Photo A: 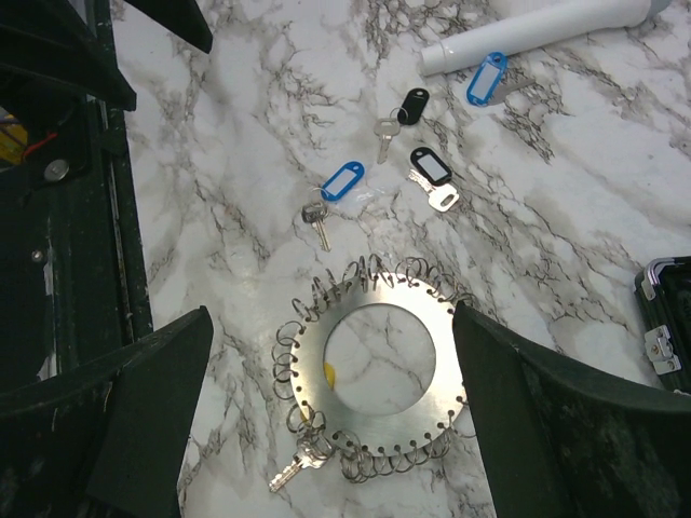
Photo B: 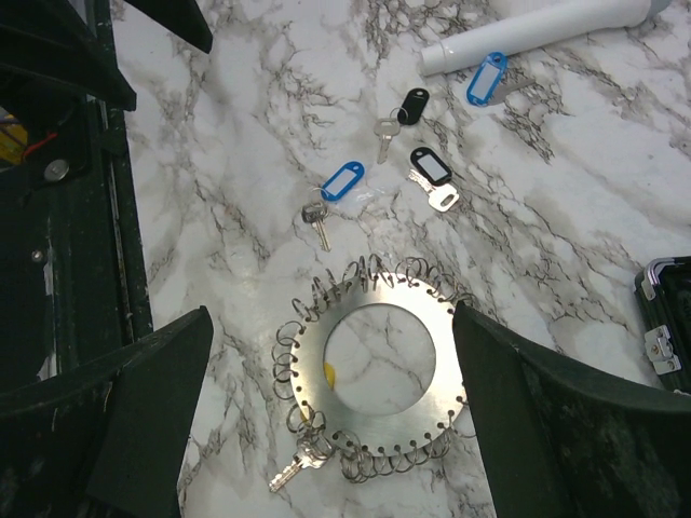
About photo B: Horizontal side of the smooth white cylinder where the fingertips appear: left
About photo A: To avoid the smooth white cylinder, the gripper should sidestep left.
